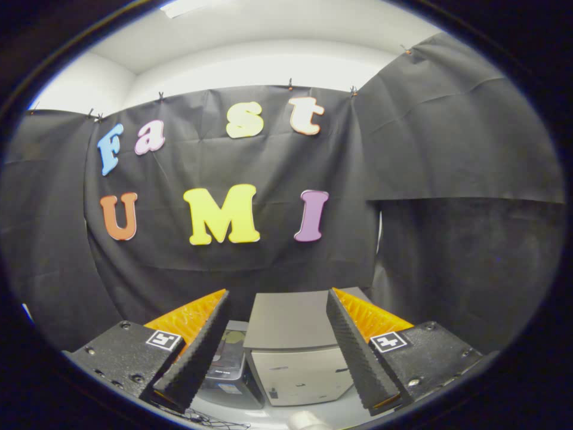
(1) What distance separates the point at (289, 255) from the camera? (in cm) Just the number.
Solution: 73
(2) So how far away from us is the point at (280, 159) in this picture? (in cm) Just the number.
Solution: 66
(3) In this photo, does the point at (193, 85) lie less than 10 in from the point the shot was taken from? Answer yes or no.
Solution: No
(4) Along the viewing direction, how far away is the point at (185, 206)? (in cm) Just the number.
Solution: 64
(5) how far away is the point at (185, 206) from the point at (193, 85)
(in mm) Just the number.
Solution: 620
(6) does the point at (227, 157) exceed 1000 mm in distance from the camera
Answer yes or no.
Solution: No
